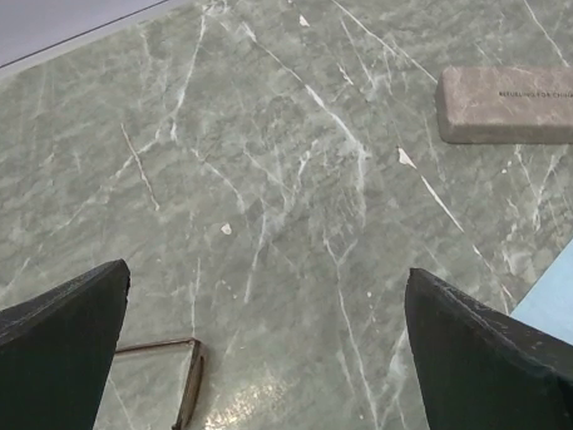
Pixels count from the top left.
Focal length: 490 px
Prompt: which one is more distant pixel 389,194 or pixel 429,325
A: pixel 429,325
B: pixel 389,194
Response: B

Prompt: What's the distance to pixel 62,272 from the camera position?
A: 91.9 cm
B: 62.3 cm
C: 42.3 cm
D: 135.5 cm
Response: C

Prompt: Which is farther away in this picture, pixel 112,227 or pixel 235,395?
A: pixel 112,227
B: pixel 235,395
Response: A

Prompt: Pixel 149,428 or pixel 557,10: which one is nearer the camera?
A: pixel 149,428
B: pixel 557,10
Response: A

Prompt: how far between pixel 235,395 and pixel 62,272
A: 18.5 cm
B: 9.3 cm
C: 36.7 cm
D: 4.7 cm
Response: A

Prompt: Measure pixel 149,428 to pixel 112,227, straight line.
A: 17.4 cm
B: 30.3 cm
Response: A

